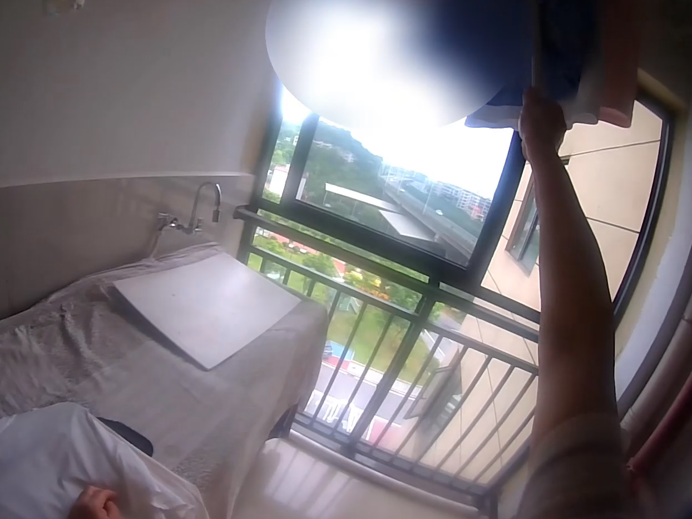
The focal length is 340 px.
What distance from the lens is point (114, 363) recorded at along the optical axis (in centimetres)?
60.6

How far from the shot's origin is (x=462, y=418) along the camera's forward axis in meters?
2.772

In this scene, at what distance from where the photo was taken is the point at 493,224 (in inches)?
50.02

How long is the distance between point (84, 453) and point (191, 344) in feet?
1.438

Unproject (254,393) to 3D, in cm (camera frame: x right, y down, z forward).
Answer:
(-19.4, 30.1, 70.4)

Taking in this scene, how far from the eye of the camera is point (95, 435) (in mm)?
394

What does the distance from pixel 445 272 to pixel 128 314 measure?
1199mm

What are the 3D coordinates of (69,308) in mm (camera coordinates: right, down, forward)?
(-692, 131, 658)

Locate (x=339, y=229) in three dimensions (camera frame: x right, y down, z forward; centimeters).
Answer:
(-2.8, -13.3, 152.8)

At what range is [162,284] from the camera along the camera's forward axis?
930 millimetres

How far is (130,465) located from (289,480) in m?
1.587

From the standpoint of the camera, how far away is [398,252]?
4.908 feet

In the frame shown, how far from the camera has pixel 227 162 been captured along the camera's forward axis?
1.287m

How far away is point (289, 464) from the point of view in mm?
1622

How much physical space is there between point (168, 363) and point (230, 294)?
1.333ft

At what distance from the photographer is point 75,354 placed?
0.564m
